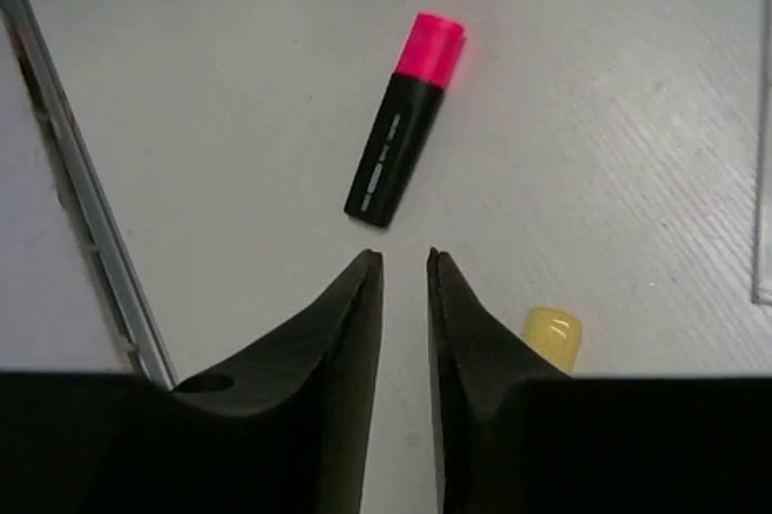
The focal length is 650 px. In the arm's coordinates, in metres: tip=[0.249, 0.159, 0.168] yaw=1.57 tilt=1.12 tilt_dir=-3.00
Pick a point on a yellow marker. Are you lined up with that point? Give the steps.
Yellow marker: pixel (555, 332)
Spot straight below the gripper: (510, 303)
Error right in the image: about 0.020 m
Error up in the image: about -0.013 m
Image right, in the arm's axes = (cos(yaw), sin(yaw)) = (cos(1.57), sin(1.57)) = (0.001, 1.000)
Image up, in the arm's axes = (-sin(yaw), cos(yaw)) = (-1.000, 0.001)
Move = error right * image right + error up * image up = 0.020 * (0.001, 1.000) + (-0.013) * (-1.000, 0.001) = (0.013, 0.020) m
Goal = tip + move = (0.249, 0.159) + (0.013, 0.020) = (0.262, 0.179) m
Length of the move = sqrt(0.013^2 + 0.020^2) = 0.024 m
Lined up (within 0.02 m)? 0.024 >= 0.02, so no
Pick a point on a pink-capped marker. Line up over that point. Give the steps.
Pink-capped marker: pixel (407, 115)
Spot straight below the gripper: (510, 303)
Error right in the image: about -0.046 m
Error up in the image: about 0.088 m
Image right, in the arm's axes = (cos(yaw), sin(yaw)) = (cos(1.57), sin(1.57)) = (0.001, 1.000)
Image up, in the arm's axes = (-sin(yaw), cos(yaw)) = (-1.000, 0.001)
Move = error right * image right + error up * image up = -0.046 * (0.001, 1.000) + 0.088 * (-1.000, 0.001) = (-0.088, -0.046) m
Goal = tip + move = (0.249, 0.159) + (-0.088, -0.046) = (0.161, 0.113) m
Length of the move = sqrt((-0.088)^2 + (-0.046)^2) = 0.099 m
Lined up already (within 0.02 m)? 0.099 >= 0.02, so no
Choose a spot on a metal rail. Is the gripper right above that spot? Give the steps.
Metal rail: pixel (50, 120)
Spot straight below the gripper: (510, 303)
Error right in the image: about -0.280 m
Error up in the image: about 0.111 m
Image right, in the arm's axes = (cos(yaw), sin(yaw)) = (cos(1.57), sin(1.57)) = (0.001, 1.000)
Image up, in the arm's axes = (-sin(yaw), cos(yaw)) = (-1.000, 0.001)
Move = error right * image right + error up * image up = -0.280 * (0.001, 1.000) + 0.111 * (-1.000, 0.001) = (-0.111, -0.280) m
Goal = tip + move = (0.249, 0.159) + (-0.111, -0.280) = (0.138, -0.121) m
Length of the move = sqrt((-0.111)^2 + (-0.280)^2) = 0.301 m
Lined up (within 0.02 m)? 0.301 >= 0.02, so no
